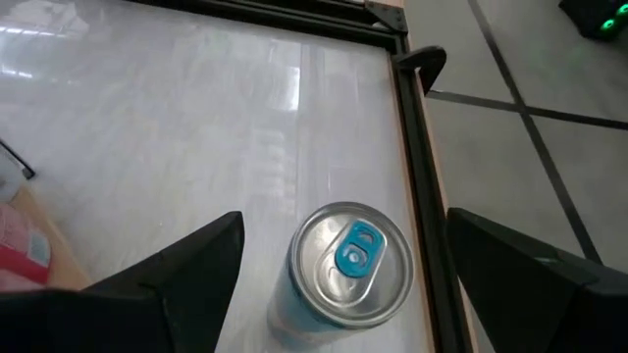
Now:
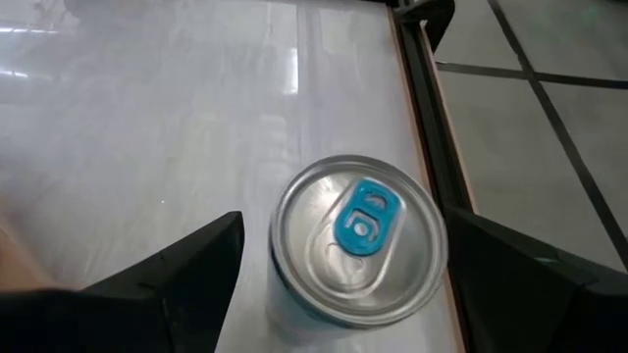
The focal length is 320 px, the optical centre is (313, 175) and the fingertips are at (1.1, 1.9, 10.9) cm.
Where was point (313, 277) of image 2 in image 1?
[319, 292]
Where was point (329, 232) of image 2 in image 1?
[331, 259]
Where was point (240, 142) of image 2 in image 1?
[241, 154]
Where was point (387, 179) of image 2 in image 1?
[375, 221]
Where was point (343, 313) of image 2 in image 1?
[339, 318]
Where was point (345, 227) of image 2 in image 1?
[342, 256]
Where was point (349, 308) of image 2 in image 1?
[343, 314]
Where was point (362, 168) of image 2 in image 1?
[357, 211]
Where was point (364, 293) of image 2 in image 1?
[354, 304]
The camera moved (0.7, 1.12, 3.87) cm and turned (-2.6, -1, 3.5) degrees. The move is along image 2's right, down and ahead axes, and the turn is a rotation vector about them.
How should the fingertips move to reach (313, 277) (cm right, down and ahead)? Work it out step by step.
Same point in image 1: (319, 292)
Lens distortion: small
Corrected for the turn = (319, 292) rotated by (2.6, 1, -3.5) degrees = (331, 275)
Parallax in x = 331 - 313 = 18 px
Pixels from centre = 331 - 313 = 18 px
Depth = (focal length * move right - pixels from centre * move ahead) / parallax = (320 * 0.7 - 18 * 3.87) / 18 = (224 - 69.66) / 18 = 154.34 / 18 = 8.6 cm
Right of the camera = (x - centre x) * depth / focal length = (313 - 313) * 8.6 / 320 = 0.0 cm
Down from the camera = (y - centre y) * depth / focal length = (277 - 175) * 8.6 / 320 = 2.7 cm
Offset = (right, down, depth) - fingertips = (0.0, 2.7, 8.6) - (1.1, 1.9, 10.9) = (-1.1, 0.8, -2.3) cm
If I closed now, would that point be between the fingertips? maybe
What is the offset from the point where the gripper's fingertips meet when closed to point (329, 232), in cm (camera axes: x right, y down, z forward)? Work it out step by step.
Same point in image 1: (331, 259)
Lens distortion: small
Corrected for the turn = (331, 259) rotated by (2.6, 1, -3.5) degrees = (341, 242)
Parallax in x = 341 - 329 = 12 px
Pixels from centre = 341 - 313 = 28 px
Depth = (focal length * move right - pixels from centre * move ahead) / parallax = (320 * 0.7 - 28 * 3.87) / 12 = (224 - 108.36) / 12 = 115.64 / 12 = 9.6 cm
Right of the camera = (x - centre x) * depth / focal length = (329 - 313) * 9.6 / 320 = 0.5 cm
Down from the camera = (y - centre y) * depth / focal length = (232 - 175) * 9.6 / 320 = 1.7 cm
Offset = (right, down, depth) - fingertips = (0.5, 1.7, 9.6) - (1.1, 1.9, 10.9) = (-0.6, -0.2, -1.3) cm
If I closed now, would that point be between the fingertips? yes
